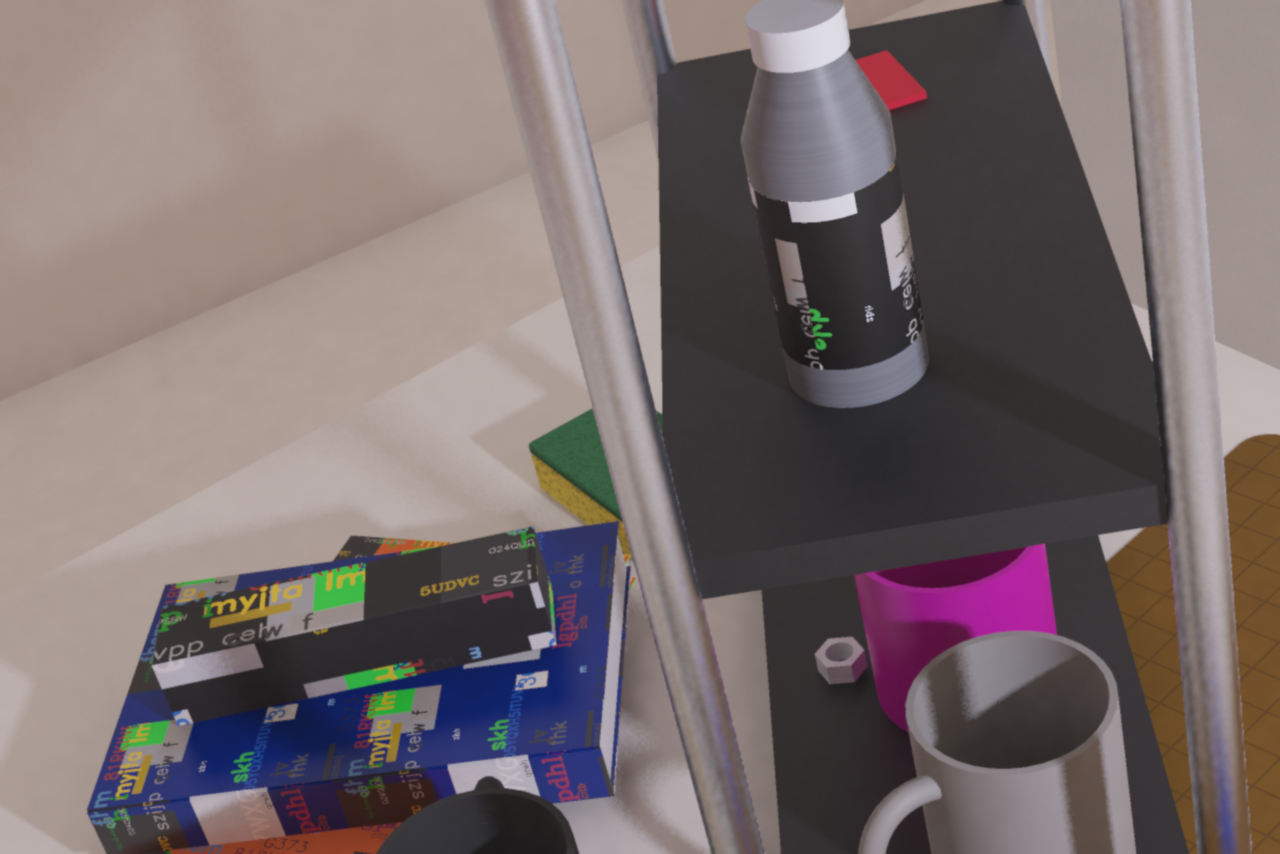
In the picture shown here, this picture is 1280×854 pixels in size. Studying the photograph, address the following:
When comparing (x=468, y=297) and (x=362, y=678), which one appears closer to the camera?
(x=362, y=678)

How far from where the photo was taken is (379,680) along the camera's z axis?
3.282ft

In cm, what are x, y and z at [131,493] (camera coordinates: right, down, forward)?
(-65.7, 8.6, 284.3)

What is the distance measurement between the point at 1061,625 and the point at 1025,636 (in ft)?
0.49

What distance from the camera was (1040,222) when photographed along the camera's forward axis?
788 millimetres

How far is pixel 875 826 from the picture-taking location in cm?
79.9

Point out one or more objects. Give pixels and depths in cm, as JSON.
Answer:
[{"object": "nut", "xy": [844, 667], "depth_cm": 97.4}, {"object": "box", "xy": [355, 626], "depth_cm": 98.2}]

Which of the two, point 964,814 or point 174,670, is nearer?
point 964,814

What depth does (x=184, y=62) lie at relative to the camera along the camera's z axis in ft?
9.94

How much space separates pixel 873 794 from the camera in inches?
36.21

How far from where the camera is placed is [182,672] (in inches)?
38.93

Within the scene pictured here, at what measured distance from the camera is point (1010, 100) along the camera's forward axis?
2.850 feet

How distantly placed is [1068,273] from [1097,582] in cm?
28.0

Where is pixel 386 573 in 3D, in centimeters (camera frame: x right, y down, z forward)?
(-11.6, 6.7, 100.4)

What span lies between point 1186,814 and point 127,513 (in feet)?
6.90

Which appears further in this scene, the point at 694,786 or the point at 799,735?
the point at 799,735

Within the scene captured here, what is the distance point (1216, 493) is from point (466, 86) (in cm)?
268.7

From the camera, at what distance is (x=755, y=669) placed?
102.5cm
